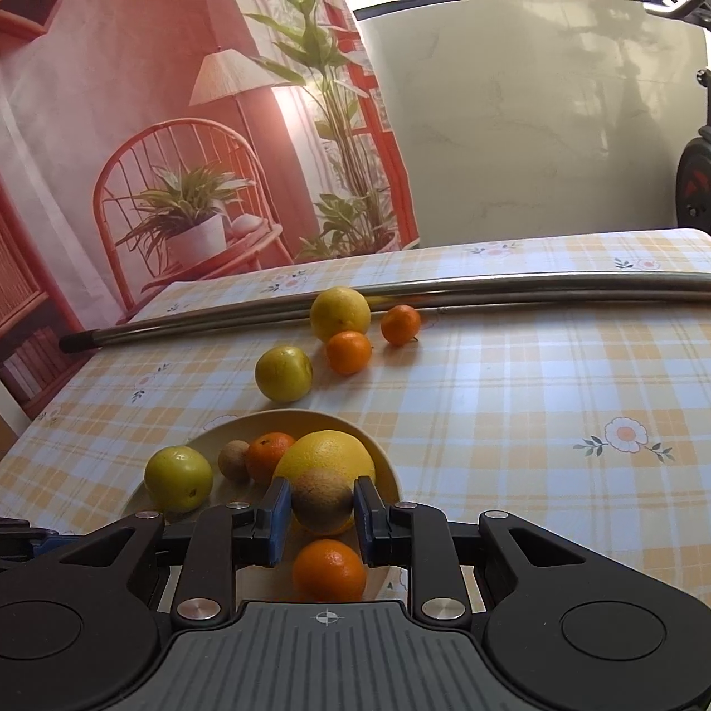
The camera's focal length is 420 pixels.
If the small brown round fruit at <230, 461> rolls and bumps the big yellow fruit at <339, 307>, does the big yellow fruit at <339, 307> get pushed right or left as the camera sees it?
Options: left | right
right
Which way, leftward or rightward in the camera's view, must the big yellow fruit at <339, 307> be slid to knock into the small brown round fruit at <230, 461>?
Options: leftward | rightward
leftward
